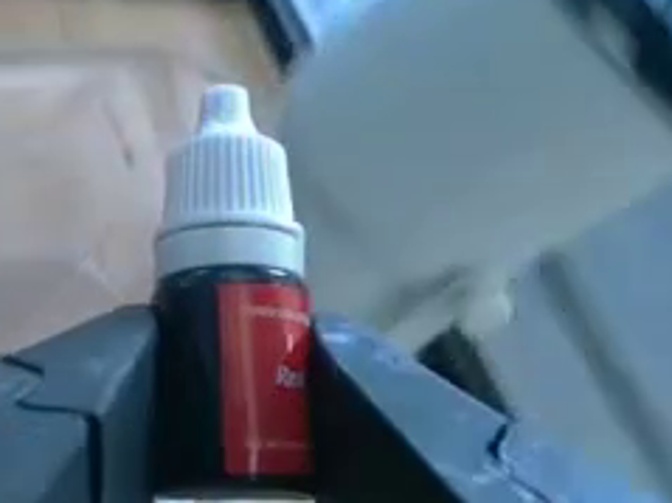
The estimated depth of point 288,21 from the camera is 0.526 m.
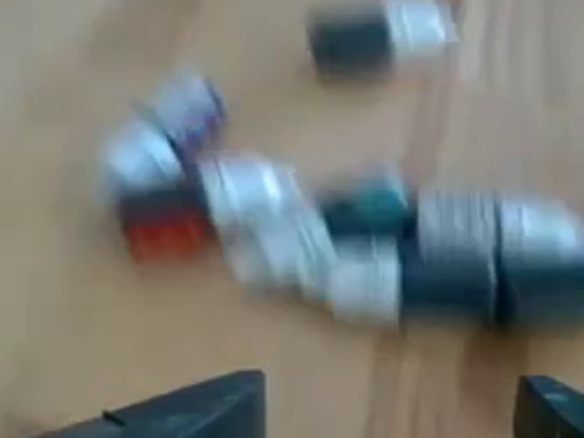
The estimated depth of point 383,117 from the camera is 0.251 m.
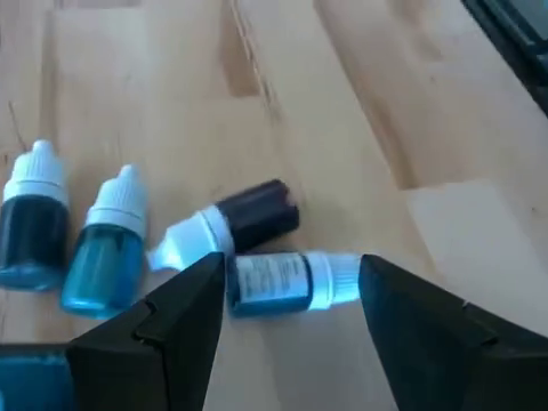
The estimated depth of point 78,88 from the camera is 0.177 m.
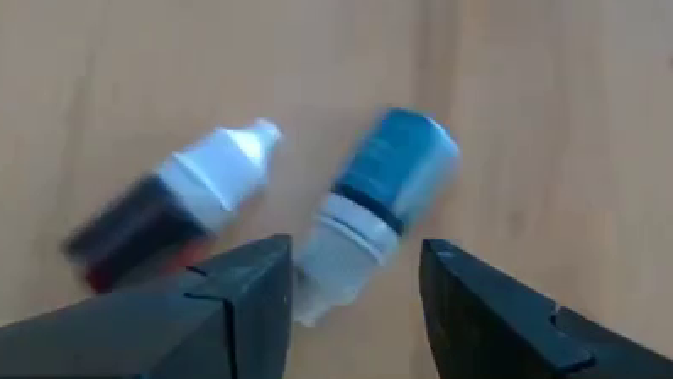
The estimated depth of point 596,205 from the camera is 0.133 m.
